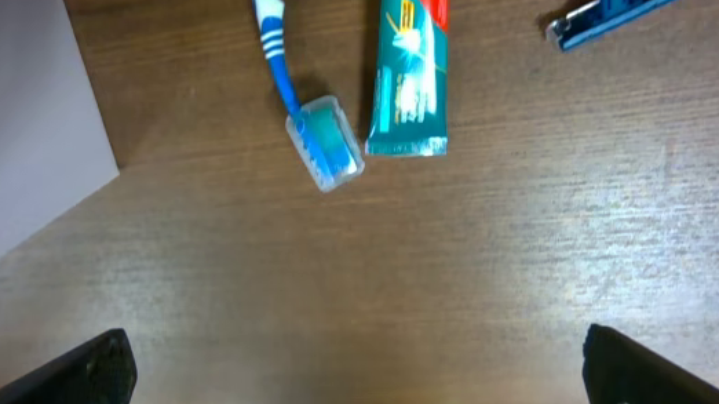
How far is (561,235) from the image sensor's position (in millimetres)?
211

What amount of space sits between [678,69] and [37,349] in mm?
374

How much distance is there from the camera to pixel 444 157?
0.199 metres

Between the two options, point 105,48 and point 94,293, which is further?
point 94,293

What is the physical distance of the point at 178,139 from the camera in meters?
0.206

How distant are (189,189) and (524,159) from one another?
15.7 centimetres

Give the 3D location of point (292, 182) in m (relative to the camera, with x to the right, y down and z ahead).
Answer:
(-0.032, -0.009, 0.211)

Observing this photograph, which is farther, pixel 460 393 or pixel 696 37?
pixel 460 393

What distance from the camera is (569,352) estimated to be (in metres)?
0.241

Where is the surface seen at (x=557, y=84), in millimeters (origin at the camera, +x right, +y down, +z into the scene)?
(80, -48, 182)

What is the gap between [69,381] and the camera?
77 mm

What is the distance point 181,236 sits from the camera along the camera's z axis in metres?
0.230

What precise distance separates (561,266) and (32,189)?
23.0 cm

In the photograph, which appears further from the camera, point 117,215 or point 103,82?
point 117,215

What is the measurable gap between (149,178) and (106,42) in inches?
2.55

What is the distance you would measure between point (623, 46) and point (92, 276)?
28.3 cm

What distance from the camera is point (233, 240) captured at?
0.228 m

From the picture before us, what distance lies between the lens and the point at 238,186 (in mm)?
215

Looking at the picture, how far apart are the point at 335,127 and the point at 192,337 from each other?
0.524 ft

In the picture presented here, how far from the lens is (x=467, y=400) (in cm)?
26.3

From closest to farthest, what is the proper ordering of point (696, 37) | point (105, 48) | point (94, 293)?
point (696, 37) < point (105, 48) < point (94, 293)

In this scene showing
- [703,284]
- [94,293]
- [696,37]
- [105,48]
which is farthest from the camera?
[94,293]

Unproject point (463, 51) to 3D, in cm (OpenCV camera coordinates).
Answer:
(4.2, -6.0, 17.9)
